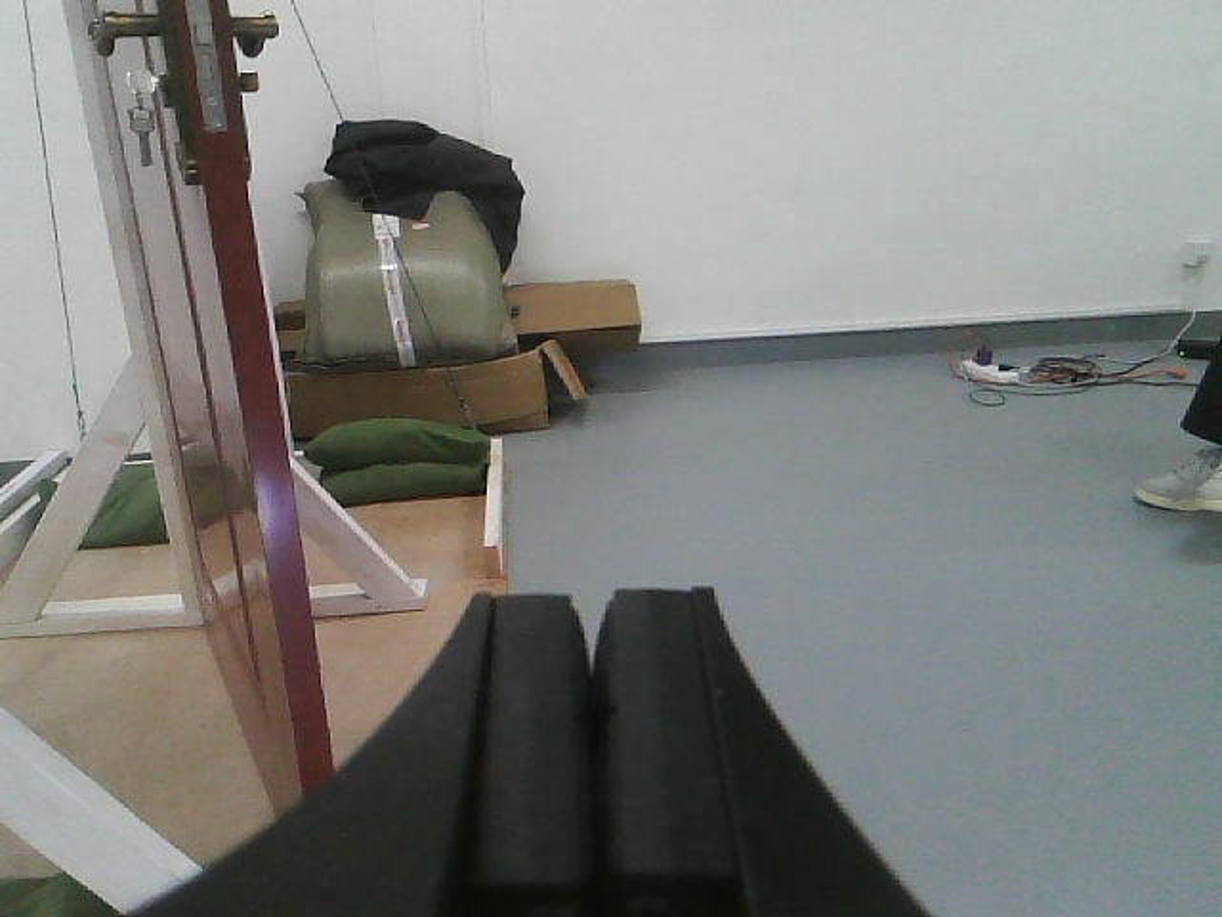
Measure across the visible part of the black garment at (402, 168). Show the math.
Physical size ≈ 61.0 cm
Edges: (335, 139), (519, 220)
Size in the image = √((519 - 335)² + (220 - 139)²) = 201 px
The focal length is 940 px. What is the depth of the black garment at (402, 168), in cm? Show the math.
Depth = focal length · physical size / size in the image = 940 · 61.0 / 201 = 285.3 cm
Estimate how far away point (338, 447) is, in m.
2.410
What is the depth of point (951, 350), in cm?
357.5
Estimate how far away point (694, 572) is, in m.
2.055
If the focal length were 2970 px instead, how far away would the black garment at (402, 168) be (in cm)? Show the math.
Depth = focal length · physical size / size in the image = 2970 · 61.0 / 201 = 901.3 cm
